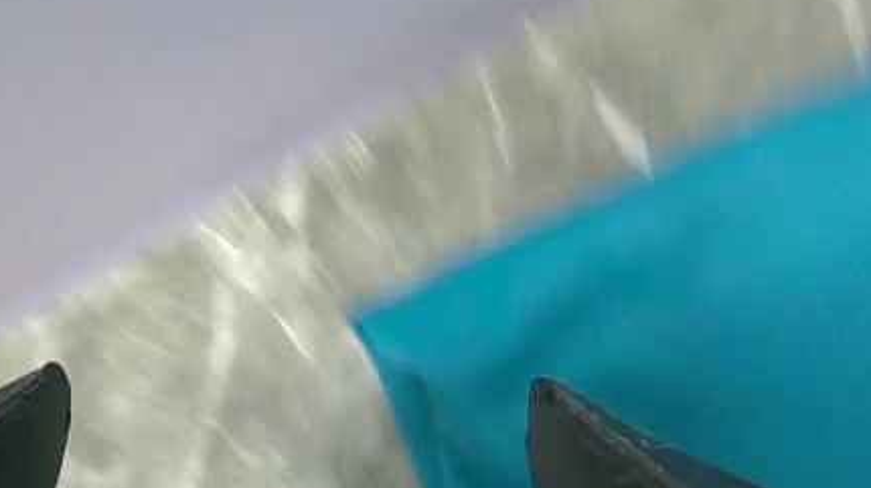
Q1. Left or right: where is the teal cloth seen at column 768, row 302 relative to the jaws?
A1. right

Q2. What is the projected distance from the fingertips to the teal cloth along the approach direction? Write numbers in words.
A2. five centimetres

